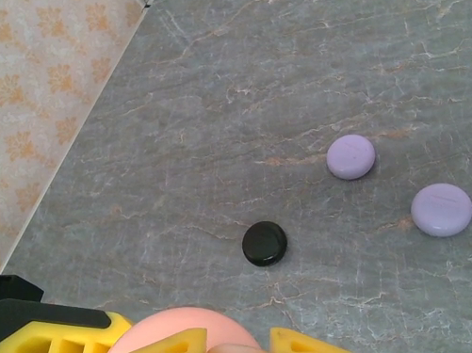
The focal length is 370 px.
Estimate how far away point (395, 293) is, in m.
0.333
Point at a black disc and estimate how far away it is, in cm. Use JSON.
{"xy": [265, 240], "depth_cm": 38.7}
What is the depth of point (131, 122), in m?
0.586
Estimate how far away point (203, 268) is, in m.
0.428
